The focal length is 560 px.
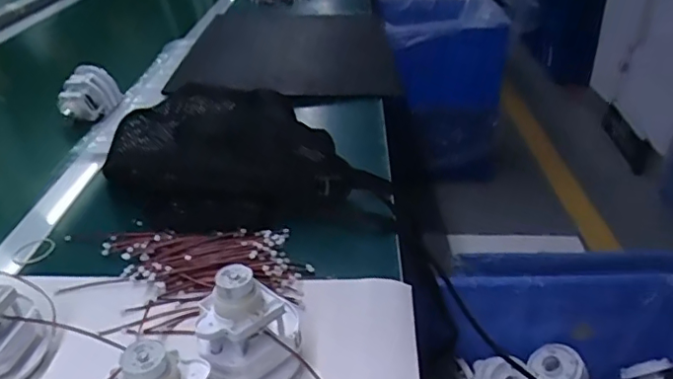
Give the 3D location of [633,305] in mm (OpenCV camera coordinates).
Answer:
(405, 159, 762)

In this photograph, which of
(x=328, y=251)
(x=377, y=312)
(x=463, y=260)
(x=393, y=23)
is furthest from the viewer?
(x=393, y=23)

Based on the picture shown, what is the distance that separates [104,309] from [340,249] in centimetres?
21.3

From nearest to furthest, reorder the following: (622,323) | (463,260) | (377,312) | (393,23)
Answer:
(377,312), (622,323), (463,260), (393,23)

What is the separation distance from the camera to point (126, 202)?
57.6 cm

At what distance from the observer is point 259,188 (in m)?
0.539

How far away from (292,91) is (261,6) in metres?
0.616

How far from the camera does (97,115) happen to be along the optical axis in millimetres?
794

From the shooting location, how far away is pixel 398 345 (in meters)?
0.418

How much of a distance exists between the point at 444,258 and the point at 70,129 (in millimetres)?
763

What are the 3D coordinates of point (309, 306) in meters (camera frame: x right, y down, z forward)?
(-0.022, 0.094, 0.450)

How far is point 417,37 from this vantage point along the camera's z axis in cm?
227.9

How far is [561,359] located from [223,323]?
1.886ft

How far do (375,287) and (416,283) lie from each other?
0.983 feet

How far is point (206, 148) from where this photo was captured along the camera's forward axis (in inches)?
21.05

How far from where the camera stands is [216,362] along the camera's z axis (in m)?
0.361

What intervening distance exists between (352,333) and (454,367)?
1.296 ft

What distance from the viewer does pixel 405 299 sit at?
46.0cm

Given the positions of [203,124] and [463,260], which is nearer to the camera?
[203,124]

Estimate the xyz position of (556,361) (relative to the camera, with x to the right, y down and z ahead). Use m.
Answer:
(0.298, 0.234, 0.757)

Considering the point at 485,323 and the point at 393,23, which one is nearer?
the point at 485,323

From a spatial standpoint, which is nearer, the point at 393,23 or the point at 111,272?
the point at 111,272

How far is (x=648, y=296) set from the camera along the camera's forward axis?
0.752 m
